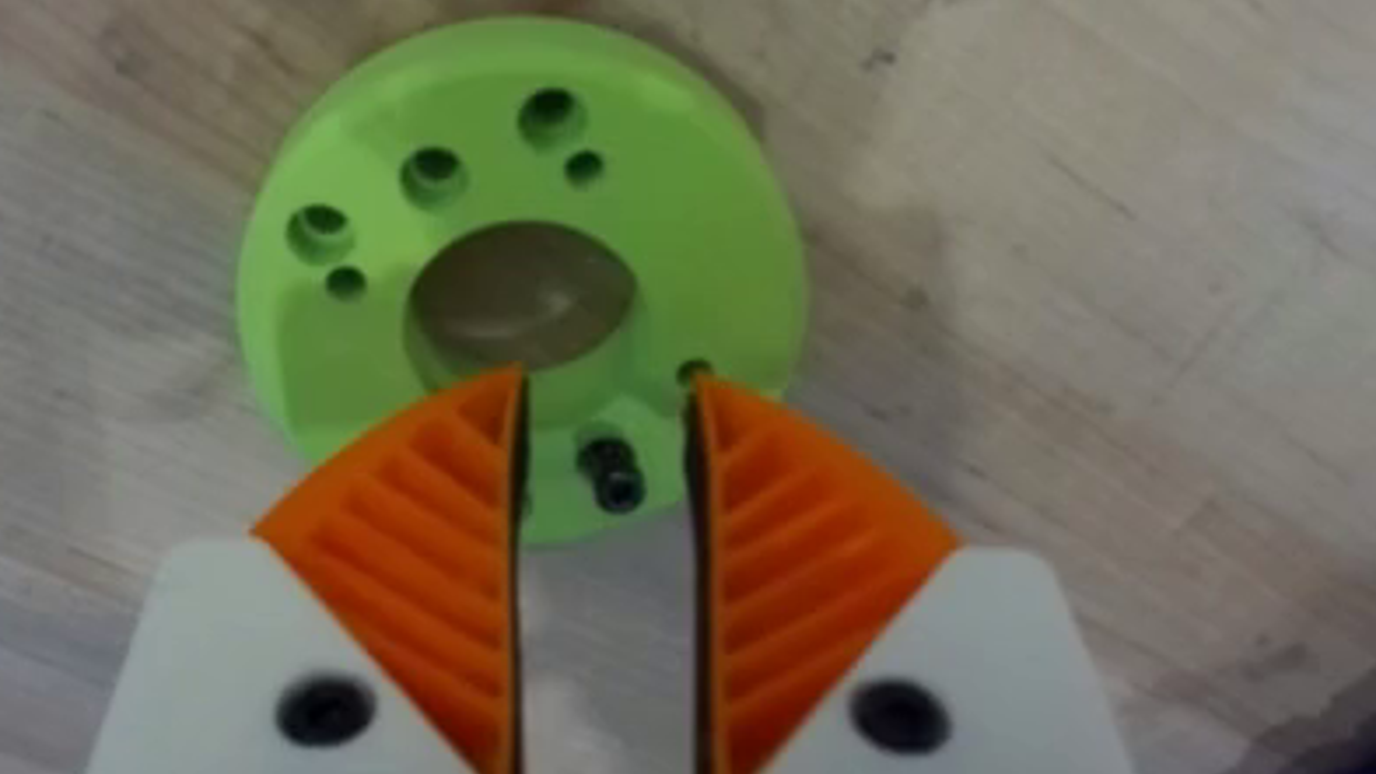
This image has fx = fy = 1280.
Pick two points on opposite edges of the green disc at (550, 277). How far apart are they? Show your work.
Physical span ≈ 9.1 cm
Endpoints: (267, 176), (794, 365)
Span in pixels = √((794 − 267)² + (365 − 176)²) = 560 px
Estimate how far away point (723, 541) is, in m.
0.146
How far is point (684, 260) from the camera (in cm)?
19.1
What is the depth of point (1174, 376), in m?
0.234
